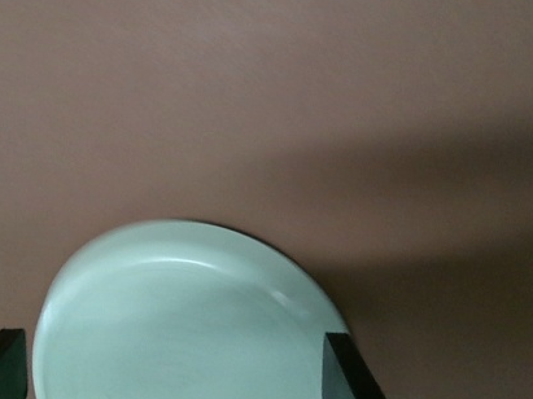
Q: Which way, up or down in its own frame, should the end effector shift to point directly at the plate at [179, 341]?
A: down
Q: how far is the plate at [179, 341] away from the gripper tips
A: 0.096m
